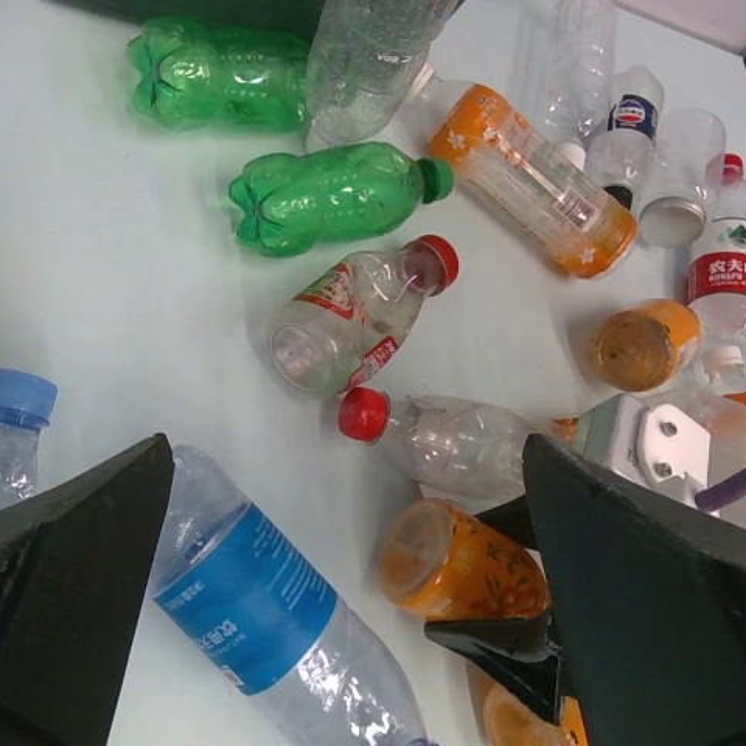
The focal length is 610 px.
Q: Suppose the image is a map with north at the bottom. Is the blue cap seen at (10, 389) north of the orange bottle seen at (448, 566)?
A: no
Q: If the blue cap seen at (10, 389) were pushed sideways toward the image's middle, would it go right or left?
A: right
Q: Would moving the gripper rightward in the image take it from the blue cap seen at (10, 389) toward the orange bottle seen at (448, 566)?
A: yes
